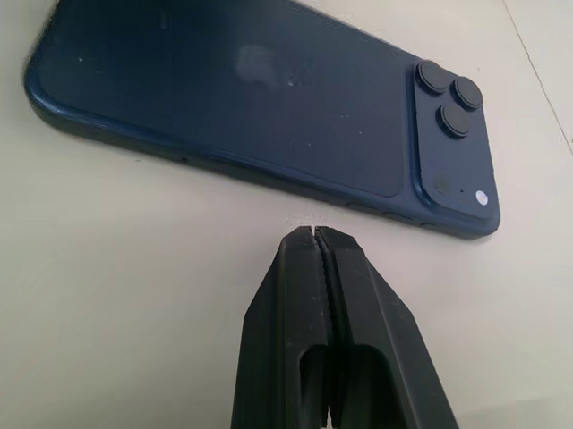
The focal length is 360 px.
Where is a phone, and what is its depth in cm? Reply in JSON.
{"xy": [265, 88], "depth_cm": 11.9}
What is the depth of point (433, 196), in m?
0.13
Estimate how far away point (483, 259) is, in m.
0.15
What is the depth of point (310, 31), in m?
0.14
